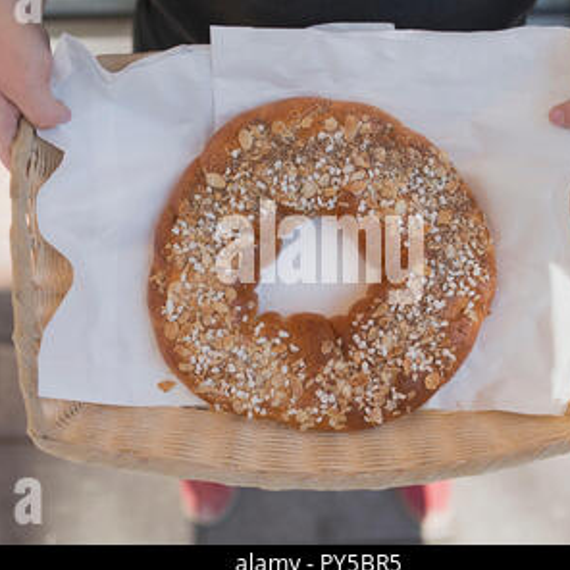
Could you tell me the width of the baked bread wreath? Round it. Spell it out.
twenty-seven centimetres

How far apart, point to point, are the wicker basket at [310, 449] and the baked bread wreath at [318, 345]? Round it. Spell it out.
eight centimetres

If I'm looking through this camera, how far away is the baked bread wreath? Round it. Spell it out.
eighty-five centimetres

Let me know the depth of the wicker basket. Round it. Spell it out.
eighty-three centimetres

